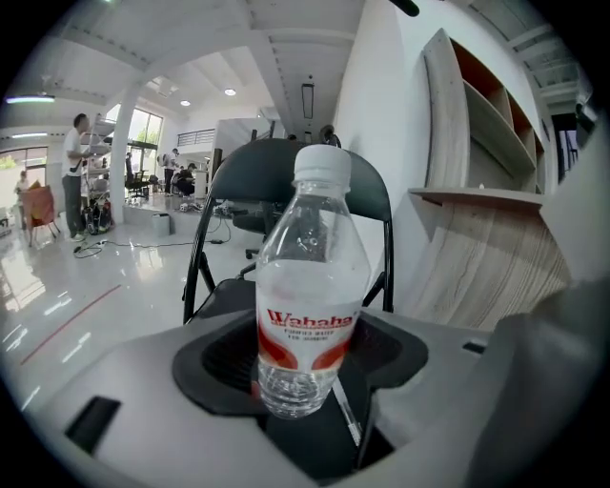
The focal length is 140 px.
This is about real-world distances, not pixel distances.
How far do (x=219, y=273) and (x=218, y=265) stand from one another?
4.85 inches

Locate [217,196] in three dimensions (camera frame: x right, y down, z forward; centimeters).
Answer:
(-18.8, -10.0, 28.2)

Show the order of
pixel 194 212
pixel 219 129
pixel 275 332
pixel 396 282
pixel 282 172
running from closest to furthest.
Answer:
pixel 275 332 → pixel 282 172 → pixel 396 282 → pixel 194 212 → pixel 219 129

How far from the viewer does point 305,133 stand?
12.484 feet

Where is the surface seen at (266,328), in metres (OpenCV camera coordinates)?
(-0.018, 0.043, 0.064)

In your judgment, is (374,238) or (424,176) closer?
(424,176)

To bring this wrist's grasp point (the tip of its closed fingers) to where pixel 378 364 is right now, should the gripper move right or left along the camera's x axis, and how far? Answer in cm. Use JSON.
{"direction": "right", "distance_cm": 2.8}

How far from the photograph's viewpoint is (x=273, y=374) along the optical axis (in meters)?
0.07

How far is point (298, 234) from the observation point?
64mm

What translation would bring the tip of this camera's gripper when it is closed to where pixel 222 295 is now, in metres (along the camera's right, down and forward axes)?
(-0.192, 0.070, 0.183)

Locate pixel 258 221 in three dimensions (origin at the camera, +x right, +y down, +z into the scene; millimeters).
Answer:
(-266, -123, 837)

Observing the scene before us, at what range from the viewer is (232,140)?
129.32 inches

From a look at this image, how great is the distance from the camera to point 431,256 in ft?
0.99

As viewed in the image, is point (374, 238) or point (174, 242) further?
point (174, 242)

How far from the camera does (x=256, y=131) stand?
410.9cm

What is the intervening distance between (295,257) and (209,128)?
189.43 inches

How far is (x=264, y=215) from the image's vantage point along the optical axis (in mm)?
789

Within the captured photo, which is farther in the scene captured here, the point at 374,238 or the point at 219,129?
the point at 219,129

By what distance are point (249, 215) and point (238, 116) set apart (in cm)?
453.2

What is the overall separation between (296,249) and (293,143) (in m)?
0.37

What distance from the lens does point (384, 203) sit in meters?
0.32

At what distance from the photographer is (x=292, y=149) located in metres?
0.32

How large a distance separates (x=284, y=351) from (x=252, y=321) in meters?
0.02

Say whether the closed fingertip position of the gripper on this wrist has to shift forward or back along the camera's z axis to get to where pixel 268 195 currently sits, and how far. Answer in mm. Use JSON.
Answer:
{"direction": "forward", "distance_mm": 198}

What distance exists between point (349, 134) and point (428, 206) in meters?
1.03

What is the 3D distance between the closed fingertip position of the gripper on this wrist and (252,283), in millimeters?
298

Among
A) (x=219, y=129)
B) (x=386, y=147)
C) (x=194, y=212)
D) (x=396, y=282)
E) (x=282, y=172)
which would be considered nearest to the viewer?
(x=282, y=172)
